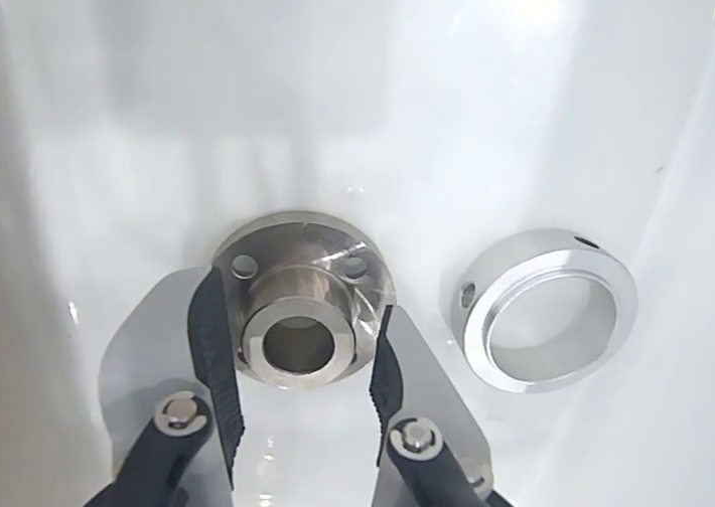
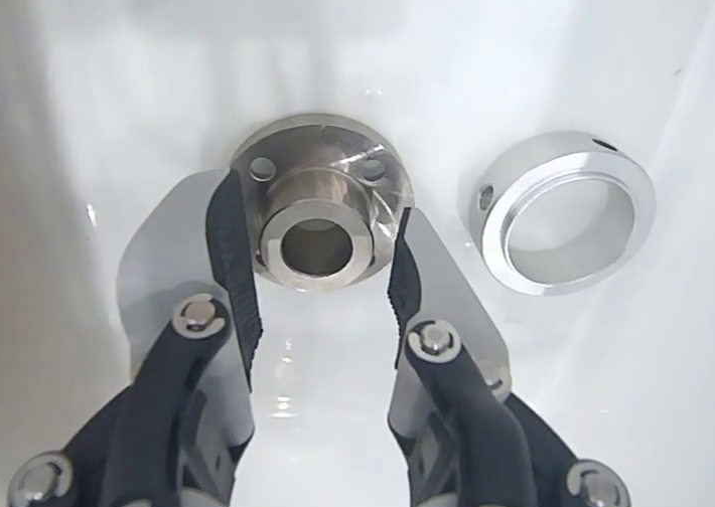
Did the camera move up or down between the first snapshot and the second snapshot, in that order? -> down
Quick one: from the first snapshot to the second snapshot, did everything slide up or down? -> up
